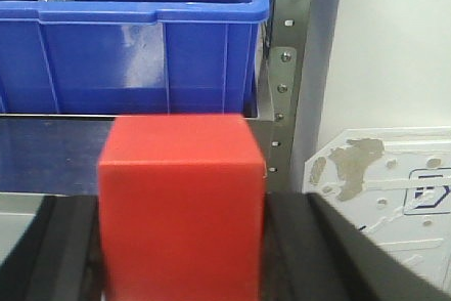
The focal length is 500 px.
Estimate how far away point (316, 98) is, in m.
0.860
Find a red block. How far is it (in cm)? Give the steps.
Position in the image: (181, 177)
Edge pixels: (99, 209), (262, 209)
Apparent size = 262 - 99 = 163 px
Actual size ~ 3.2 cm
Distance = focal length * actual size / apparent size = 500 * 3.2 / 163 = 9.8 cm
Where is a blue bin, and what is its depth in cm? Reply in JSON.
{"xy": [158, 36], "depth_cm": 54.2}
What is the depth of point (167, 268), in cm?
10.5
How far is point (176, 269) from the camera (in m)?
0.106
